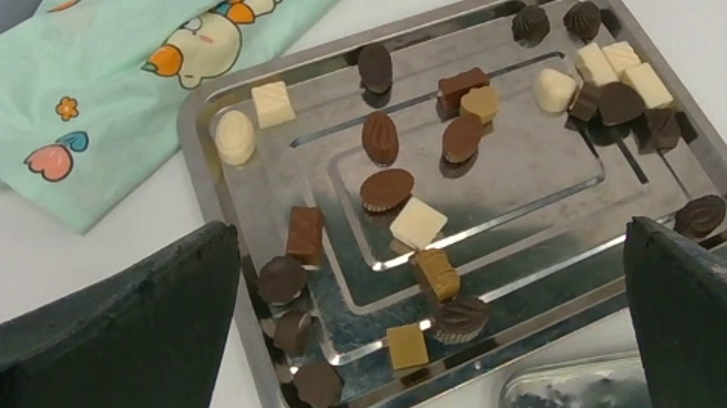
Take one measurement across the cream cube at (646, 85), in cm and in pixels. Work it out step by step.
Actual size: about 3.6 cm
Edges: (633, 66), (661, 107)
Size in the image = sqrt((661 - 633)^2 + (107 - 66)^2) = 50 px
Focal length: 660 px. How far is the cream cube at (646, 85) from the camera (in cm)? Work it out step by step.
Distance from the camera = focal length * actual size / size in the image = 660 * 3.6 / 50 = 47.5 cm
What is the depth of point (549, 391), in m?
0.387
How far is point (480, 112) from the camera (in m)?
0.462
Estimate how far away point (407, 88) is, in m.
0.486
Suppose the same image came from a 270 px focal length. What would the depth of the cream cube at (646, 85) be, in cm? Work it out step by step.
Distance from the camera = focal length * actual size / size in the image = 270 * 3.6 / 50 = 19.4 cm
